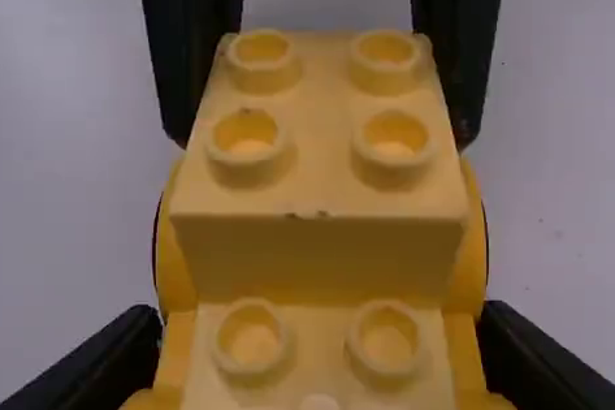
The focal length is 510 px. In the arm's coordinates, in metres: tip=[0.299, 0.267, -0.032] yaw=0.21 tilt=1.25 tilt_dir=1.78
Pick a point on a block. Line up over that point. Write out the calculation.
Block: pixel (321, 120)
Where the gripper would land: (319, 332)
Error right in the picture ~ 0.000 m
Error up in the picture ~ 0.007 m
Picture right, in the arm's axes = (cos(yaw), sin(yaw)) = (cos(0.21), sin(0.21)) = (0.978, 0.208)
Picture up, in the arm's axes = (-sin(yaw), cos(yaw)) = (-0.208, 0.978)
Move = error right * picture right + error up * picture up = 0.000 * (0.978, 0.208) + 0.007 * (-0.208, 0.978) = (-0.001, 0.007) m
Target = tip + move = (0.299, 0.267) + (-0.001, 0.007) = (0.298, 0.274) m
Distance to move = sqrt((-0.001)**2 + 0.007**2) = 0.007 m
Already lined up (within 0.02 m)? 0.007 < 0.02, so yes
